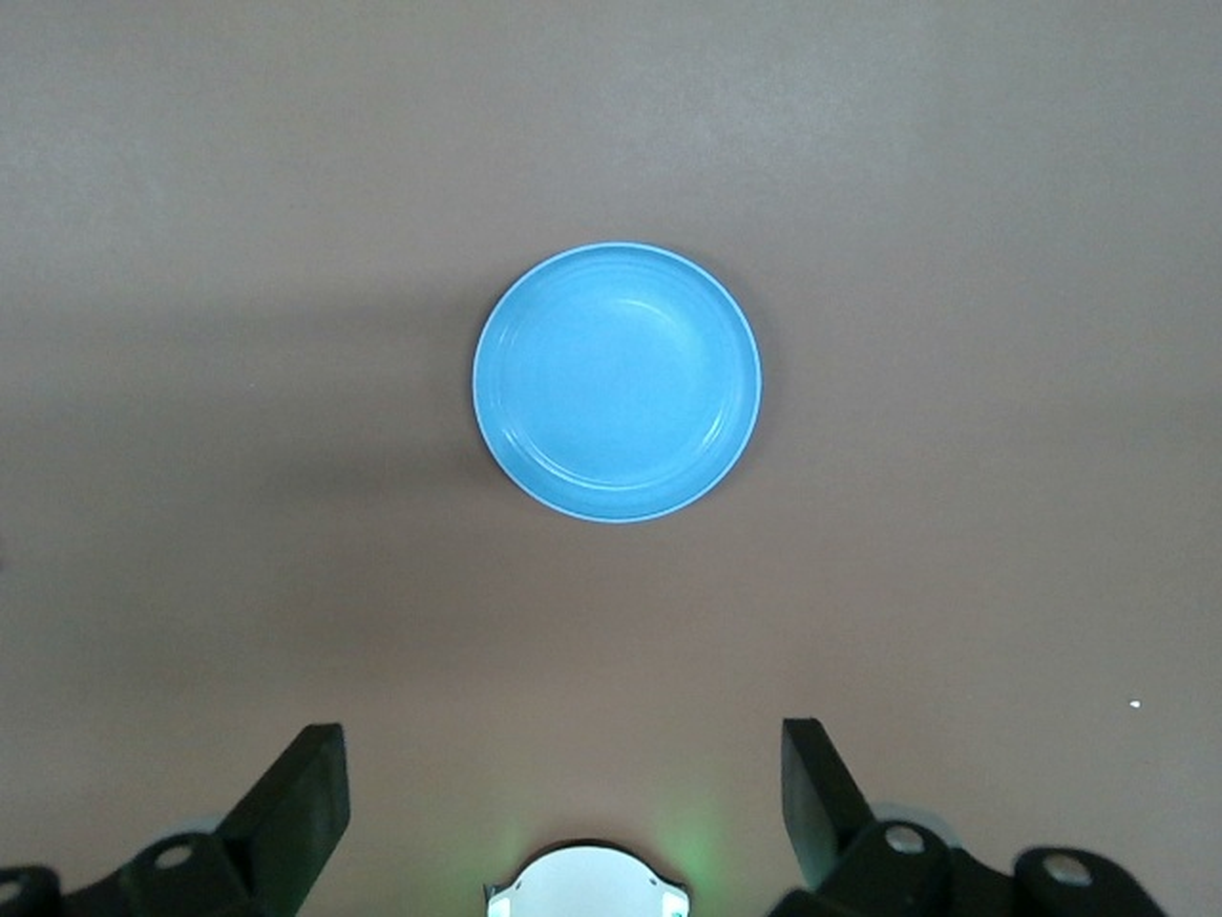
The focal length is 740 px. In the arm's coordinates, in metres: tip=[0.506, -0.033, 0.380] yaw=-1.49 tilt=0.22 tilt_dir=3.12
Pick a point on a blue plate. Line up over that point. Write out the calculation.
Blue plate: pixel (617, 358)
Spot straight below the gripper: (605, 371)
Offset right in the image ≈ 0.008 m
Offset up in the image ≈ 0.009 m
Image right, in the arm's axes = (cos(yaw), sin(yaw)) = (cos(-1.49), sin(-1.49)) = (0.081, -0.997)
Image up, in the arm's axes = (-sin(yaw), cos(yaw)) = (0.997, 0.081)
Move = offset right · image right + offset up · image up = 0.008 · (0.081, -0.997) + 0.009 · (0.997, 0.081) = (0.010, -0.007) m
Target = tip + move = (0.506, -0.033) + (0.010, -0.007) = (0.516, -0.040) m
Distance to move = √(0.010² + (-0.007)²) = 0.012 m
Lined up before the move (within 0.02 m)? 0.012 < 0.02, so yes
